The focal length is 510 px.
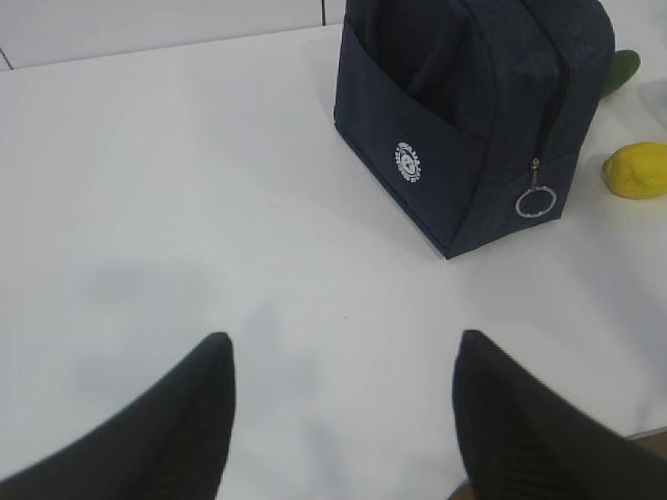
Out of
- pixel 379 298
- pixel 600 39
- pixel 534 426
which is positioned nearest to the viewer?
pixel 534 426

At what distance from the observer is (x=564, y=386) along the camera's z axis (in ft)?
1.232

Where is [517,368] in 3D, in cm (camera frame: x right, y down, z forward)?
(3.5, 2.6, 9.8)

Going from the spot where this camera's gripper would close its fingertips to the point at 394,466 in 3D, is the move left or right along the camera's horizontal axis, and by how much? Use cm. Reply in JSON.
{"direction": "right", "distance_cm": 3.8}

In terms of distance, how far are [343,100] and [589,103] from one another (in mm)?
227

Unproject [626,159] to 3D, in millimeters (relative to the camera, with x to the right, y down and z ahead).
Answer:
(272, -68, 479)

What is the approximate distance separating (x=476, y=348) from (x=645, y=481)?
0.044 m

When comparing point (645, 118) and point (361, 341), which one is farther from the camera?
point (645, 118)

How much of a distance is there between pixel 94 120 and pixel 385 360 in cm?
43.0

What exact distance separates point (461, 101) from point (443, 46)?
0.130 ft

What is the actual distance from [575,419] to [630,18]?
2.545ft

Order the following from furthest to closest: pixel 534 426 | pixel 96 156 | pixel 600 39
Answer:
pixel 96 156, pixel 600 39, pixel 534 426

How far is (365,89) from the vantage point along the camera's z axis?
45.1 centimetres

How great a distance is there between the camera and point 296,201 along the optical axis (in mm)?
497

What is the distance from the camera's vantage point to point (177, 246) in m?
0.466

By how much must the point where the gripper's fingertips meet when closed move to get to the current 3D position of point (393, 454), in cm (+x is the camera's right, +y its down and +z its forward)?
(3.8, 11.8, 22.8)

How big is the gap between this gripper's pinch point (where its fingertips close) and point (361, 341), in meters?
0.287

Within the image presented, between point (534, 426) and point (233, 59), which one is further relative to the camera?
point (233, 59)

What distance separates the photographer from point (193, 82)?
62.6cm

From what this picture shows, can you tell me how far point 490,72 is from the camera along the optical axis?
329 millimetres

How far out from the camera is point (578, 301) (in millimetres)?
420

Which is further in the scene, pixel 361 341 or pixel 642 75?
pixel 642 75

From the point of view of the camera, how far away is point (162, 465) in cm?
7.6

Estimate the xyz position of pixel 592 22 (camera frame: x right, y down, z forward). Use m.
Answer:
(0.170, -0.138, 0.340)

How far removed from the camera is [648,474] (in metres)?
0.066

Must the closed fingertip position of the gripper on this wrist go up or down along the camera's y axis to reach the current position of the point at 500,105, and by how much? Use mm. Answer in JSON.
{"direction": "up", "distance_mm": 115}

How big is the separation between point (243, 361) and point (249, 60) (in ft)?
1.352
